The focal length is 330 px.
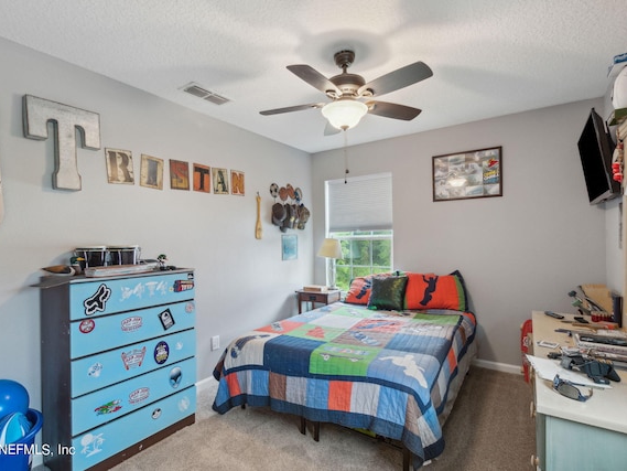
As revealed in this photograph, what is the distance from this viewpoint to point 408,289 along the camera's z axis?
3.46 meters

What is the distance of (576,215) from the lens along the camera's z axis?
3.00 meters

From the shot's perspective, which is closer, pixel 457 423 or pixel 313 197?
pixel 457 423

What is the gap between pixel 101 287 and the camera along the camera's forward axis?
6.28 feet

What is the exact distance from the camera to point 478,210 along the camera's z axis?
3.45m

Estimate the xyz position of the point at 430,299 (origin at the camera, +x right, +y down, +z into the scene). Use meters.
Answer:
(1.17, 0.64, 3.36)

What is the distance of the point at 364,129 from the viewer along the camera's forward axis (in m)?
3.58

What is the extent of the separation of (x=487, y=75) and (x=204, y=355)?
3250 mm

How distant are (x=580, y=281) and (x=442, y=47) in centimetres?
239

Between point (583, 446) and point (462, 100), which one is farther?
point (462, 100)

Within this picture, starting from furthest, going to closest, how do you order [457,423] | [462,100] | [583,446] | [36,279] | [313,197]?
[313,197] → [462,100] → [457,423] → [36,279] → [583,446]

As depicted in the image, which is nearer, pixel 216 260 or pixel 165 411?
pixel 165 411

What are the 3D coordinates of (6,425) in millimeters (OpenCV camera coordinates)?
(-1489, 916, 1570)

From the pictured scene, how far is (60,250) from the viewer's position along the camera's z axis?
2.08 meters

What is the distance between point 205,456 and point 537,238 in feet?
10.8

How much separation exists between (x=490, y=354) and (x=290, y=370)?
2.28 metres

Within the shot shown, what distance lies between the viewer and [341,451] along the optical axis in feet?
6.79

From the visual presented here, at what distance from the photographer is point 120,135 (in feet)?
7.96

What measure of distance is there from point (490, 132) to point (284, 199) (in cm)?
231

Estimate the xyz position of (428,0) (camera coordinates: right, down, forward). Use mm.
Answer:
(565, -1162, 1654)

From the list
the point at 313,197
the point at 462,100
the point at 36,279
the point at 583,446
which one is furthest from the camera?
the point at 313,197

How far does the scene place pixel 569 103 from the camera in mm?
2996

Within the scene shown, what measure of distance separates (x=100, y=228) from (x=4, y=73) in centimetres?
103
